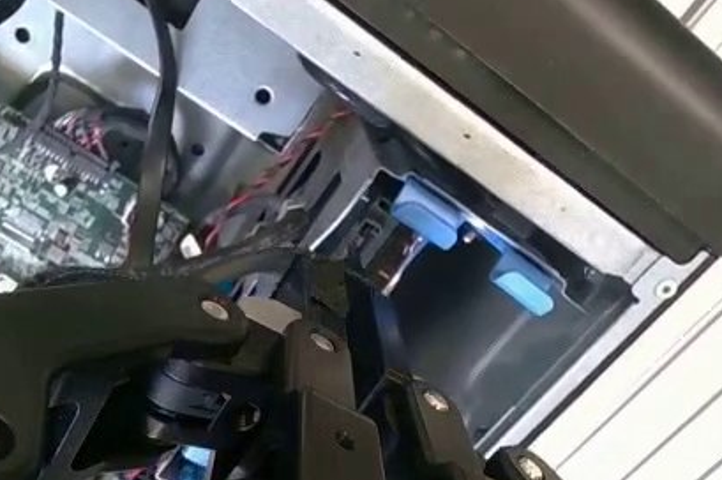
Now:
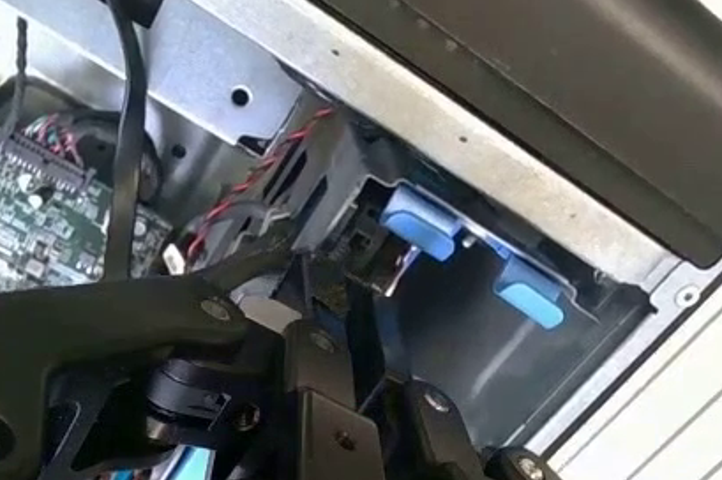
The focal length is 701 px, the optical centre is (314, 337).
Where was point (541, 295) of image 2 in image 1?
[532, 284]
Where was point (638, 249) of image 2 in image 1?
[622, 243]
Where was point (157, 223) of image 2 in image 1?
[175, 216]
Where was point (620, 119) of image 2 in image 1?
[608, 123]
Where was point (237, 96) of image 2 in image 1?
[260, 95]
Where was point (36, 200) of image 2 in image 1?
[61, 189]
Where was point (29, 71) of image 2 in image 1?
[62, 68]
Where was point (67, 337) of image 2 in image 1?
on the gripper
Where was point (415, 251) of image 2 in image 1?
[421, 241]
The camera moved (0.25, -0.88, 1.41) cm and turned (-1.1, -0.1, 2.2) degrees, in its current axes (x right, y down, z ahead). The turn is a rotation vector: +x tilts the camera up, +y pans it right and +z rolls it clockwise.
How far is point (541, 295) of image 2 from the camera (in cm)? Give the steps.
Match in image 1: (532, 284)
Lens distortion: small
Corrected for the turn = (532, 284) rotated by (1.1, 0.1, -2.2) degrees = (531, 262)
Parallax in y = 262 - 295 = -33 px
Pixels from centre = 262 - 337 = -75 px
Depth = (focal length * move down - pixels from centre * move ahead) / parallax = (701 * (-0.88) - (-75) * 1.41) / (-33) = (-616.88 - (-105.75)) / (-33) = -511.13 / (-33) = 15.5 cm
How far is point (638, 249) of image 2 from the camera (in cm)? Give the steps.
Match in image 1: (622, 243)
Lens distortion: small
Corrected for the turn = (622, 243) rotated by (1.1, 0.1, -2.2) degrees = (620, 217)
Parallax in y = 217 - 249 = -32 px
Pixels from centre = 217 - 337 = -120 px
Depth = (focal length * move down - pixels from centre * move ahead) / parallax = (701 * (-0.88) - (-120) * 1.41) / (-32) = (-616.88 - (-169.2)) / (-32) = -447.68 / (-32) = 14.0 cm
